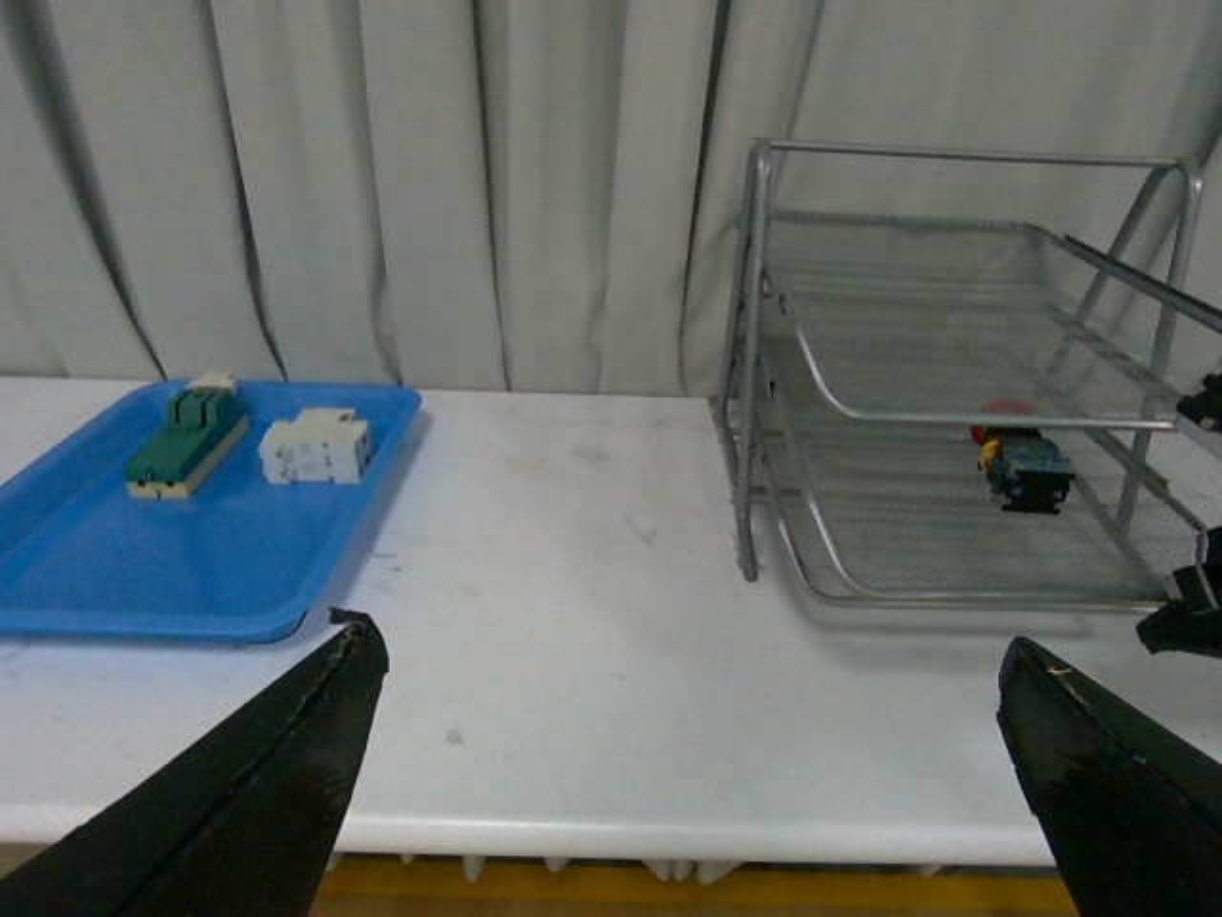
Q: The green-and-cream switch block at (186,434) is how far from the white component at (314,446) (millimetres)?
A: Approximately 124mm
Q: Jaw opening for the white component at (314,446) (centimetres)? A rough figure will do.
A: Approximately 9cm
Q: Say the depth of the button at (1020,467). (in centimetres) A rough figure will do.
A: Approximately 52cm
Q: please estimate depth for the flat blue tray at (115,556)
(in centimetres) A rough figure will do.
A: Approximately 54cm
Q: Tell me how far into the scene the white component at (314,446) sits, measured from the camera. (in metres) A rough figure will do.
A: Approximately 0.61m
